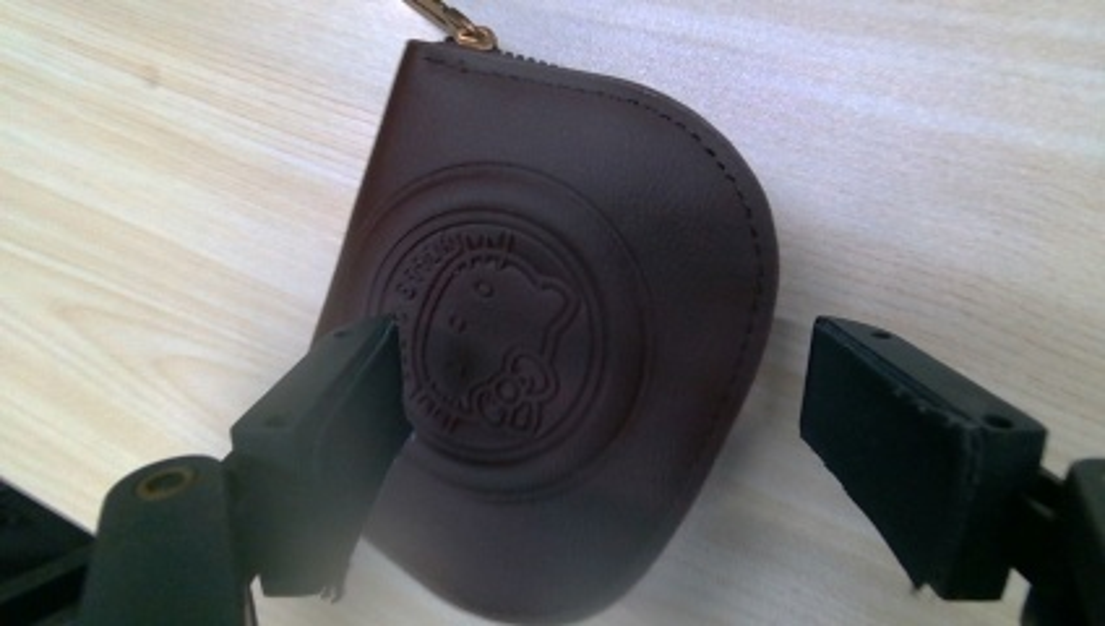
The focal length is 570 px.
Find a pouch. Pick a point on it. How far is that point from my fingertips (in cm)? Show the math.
Where the fingertips would meet: at (596, 345), depth ≈ 11.2 cm
Pouch: at (561, 324), depth ≈ 10.3 cm
Ahead = object depth - fingertip depth = 10.3 - 11.2 = -0.9 cm
Right of the fingertips ≈ -0.7 cm
Down from the fingertips ≈ -0.4 cm
Total distance = √(ahead² + right² + down²) = √((-0.9)² + (-0.7)² + (-0.4)²) = 1.2 cm
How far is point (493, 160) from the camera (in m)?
0.103
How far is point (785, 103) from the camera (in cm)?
11.0
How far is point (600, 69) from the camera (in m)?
0.119
